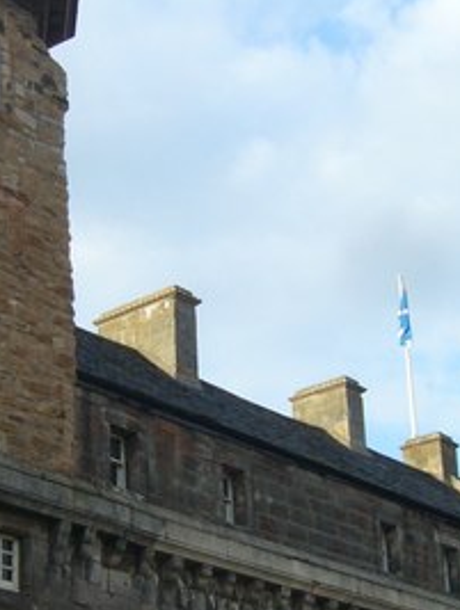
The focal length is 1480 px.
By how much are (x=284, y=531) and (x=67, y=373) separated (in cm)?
595

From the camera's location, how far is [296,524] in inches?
1021

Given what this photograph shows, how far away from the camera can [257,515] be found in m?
25.0

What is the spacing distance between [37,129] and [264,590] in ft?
26.6

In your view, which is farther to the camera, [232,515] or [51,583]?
[232,515]

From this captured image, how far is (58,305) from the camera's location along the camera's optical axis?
72.1ft

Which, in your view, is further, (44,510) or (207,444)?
(207,444)

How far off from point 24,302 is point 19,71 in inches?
161

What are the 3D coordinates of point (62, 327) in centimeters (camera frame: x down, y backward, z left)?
(34, -2190, 248)

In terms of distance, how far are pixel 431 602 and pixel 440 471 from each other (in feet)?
29.4

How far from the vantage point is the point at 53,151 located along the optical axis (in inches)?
915

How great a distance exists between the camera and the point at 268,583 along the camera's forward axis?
23.4 m

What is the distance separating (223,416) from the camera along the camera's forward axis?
2614 cm

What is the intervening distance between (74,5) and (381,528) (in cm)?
1119

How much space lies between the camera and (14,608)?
745 inches

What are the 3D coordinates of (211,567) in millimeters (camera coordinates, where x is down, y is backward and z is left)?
(3996, -22320, 275)

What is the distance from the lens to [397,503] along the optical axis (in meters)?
28.6

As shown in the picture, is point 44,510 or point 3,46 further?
point 3,46

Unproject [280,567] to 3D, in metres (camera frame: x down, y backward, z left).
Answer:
(4.21, -23.58, -0.81)

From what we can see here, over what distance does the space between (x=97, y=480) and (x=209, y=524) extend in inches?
78.3

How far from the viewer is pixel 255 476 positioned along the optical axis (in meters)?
25.3
